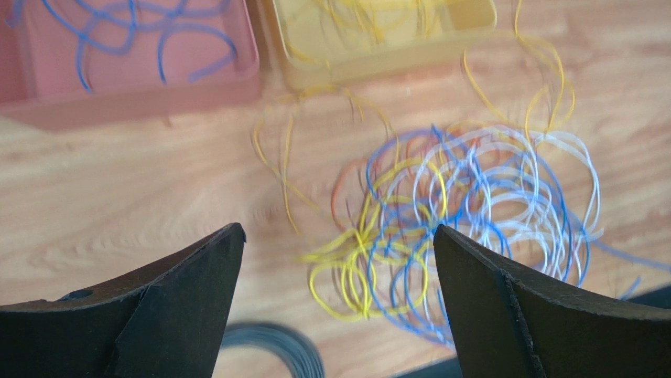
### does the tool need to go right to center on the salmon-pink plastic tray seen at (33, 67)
No

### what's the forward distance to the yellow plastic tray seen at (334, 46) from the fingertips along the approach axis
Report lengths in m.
About 0.226 m along the axis.

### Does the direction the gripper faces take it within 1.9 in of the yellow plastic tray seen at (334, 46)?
Yes

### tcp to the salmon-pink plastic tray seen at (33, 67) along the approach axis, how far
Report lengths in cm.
Estimated 16.5 cm.

